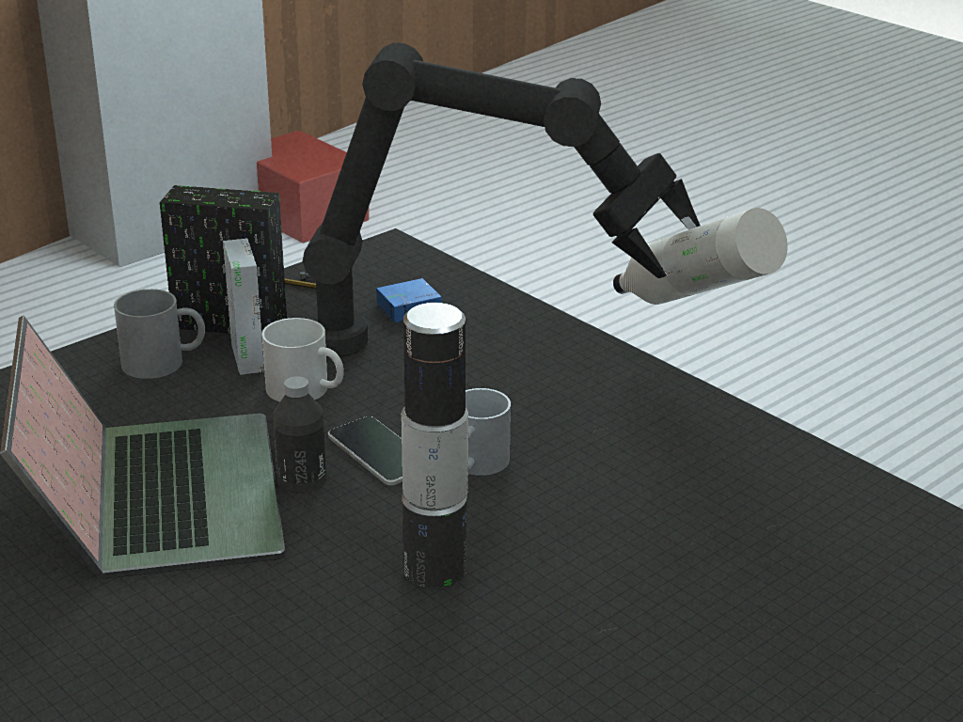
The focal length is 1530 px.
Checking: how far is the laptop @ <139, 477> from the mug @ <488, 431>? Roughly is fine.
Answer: 0.4 m
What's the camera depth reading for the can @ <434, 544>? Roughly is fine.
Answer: 1.7 m
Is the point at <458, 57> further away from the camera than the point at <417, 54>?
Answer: yes
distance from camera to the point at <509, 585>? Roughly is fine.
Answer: 1.8 m
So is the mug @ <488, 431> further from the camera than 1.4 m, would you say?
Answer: yes
